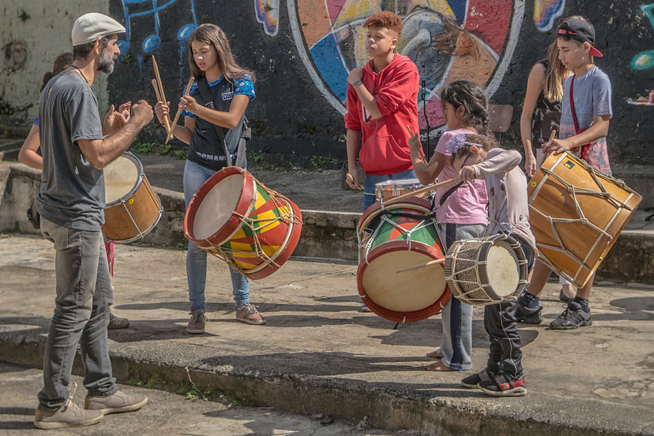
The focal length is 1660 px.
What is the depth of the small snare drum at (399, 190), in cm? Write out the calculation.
Endpoints: (376, 199), (422, 184)
Physical size: about 24.8 cm
Size in pixels = sqrt((422 - 376)^2 + (199 - 184)^2) = 48 px
Depth = focal length * physical size / size in pixels = 1660 * 24.8 / 48 = 857.7 cm
